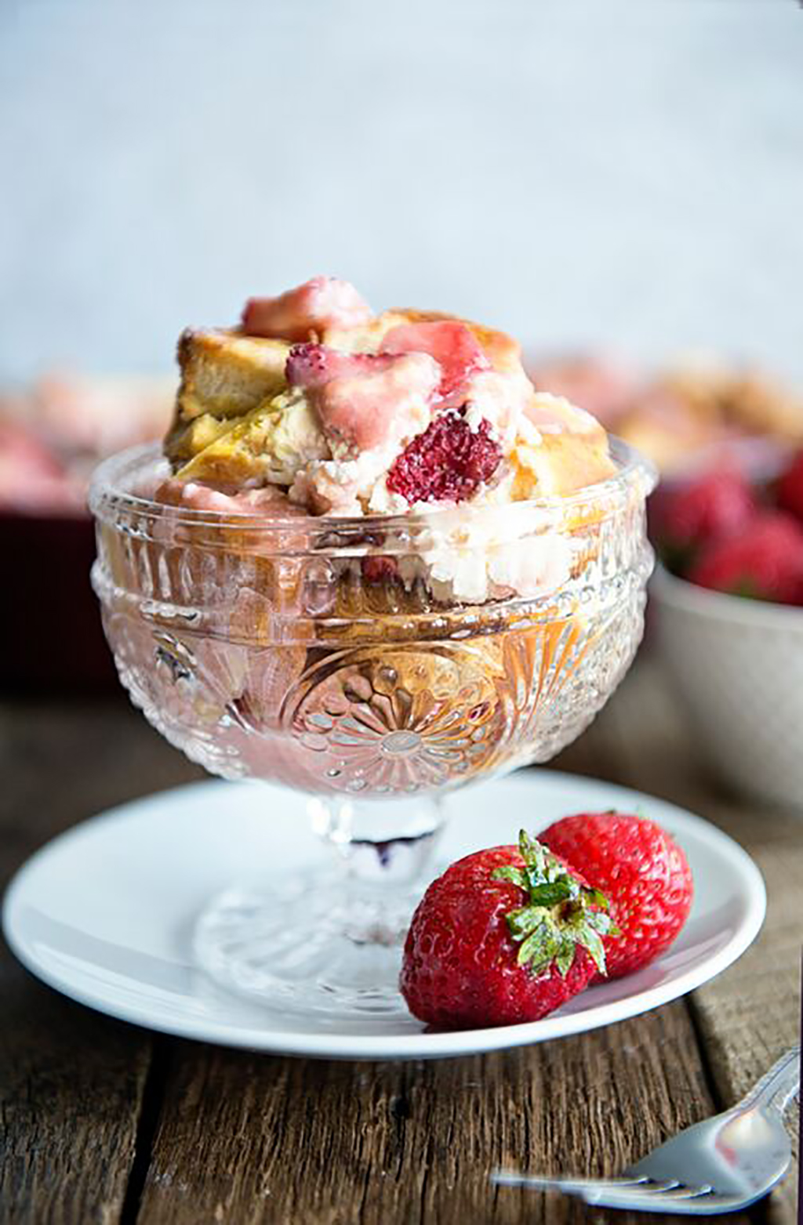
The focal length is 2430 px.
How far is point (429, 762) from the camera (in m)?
0.454
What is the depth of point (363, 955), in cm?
48.6
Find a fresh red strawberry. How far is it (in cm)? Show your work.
Pixel: (503, 939)
Edge pixels: (405, 994), (594, 889)
Size in the image = √((594 - 405)² + (994 - 889)²) = 216 px
Actual size ≈ 3.8 cm
Depth = focal length · actual size / size in the image = 2430 · 3.8 / 216 = 42.8 cm
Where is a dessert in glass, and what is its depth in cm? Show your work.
Pixel: (367, 602)
Edge pixels: (317, 1012), (397, 313)
Size in the image = √((397 - 317)² + (1012 - 313)²) = 704 px
Actual size ≈ 12.8 cm
Depth = focal length · actual size / size in the image = 2430 · 12.8 / 704 = 44.2 cm
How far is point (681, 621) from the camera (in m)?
0.585
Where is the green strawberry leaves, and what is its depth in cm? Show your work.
Pixel: (554, 913)
Edge pixels: (519, 835), (601, 973)
Size in the image = √((601 - 519)² + (973 - 835)²) = 161 px
Actual size ≈ 2.8 cm
Depth = focal length · actual size / size in the image = 2430 · 2.8 / 161 = 42.3 cm
